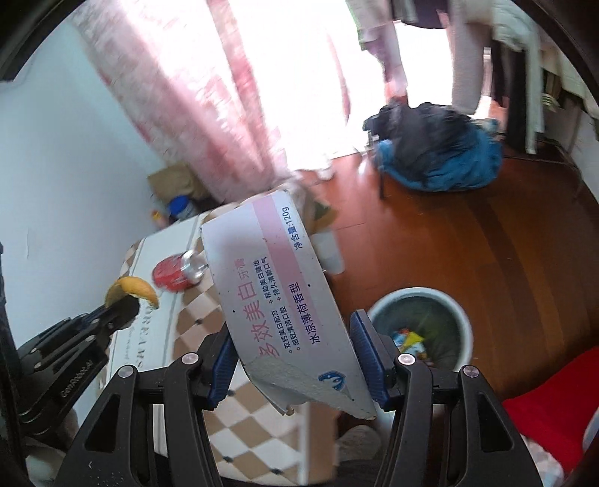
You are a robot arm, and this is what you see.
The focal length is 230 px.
Depth reading at the torn white-and-pink toothpaste box at (283,296) in mm? Return JSON.
Answer: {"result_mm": 95}
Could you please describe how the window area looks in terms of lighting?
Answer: Very bright and overexposed
Determine whether the can at (176,272) or the white bin at (421,330) is closer to the camera. Return JSON.
Answer: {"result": "can"}
Check: the spot at (112,358) nearer than 700 millimeters to camera? Return JSON.
Answer: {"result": true}
Estimate the depth separation of the spot at (373,188) relative to the table at (240,408). I need it in mm. Return JSON.
Answer: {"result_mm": 719}
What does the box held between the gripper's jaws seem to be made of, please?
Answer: Thin cardboard
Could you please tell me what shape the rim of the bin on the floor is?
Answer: The rim of the bin is round.
